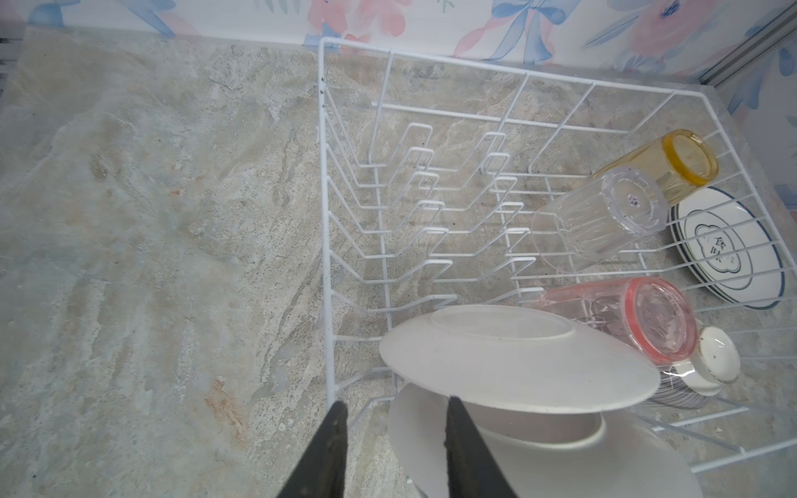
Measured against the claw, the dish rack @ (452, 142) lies right.
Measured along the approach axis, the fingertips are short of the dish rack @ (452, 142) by 0.34 meters.
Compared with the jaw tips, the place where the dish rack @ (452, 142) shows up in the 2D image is higher.
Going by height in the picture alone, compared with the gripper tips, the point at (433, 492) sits lower.
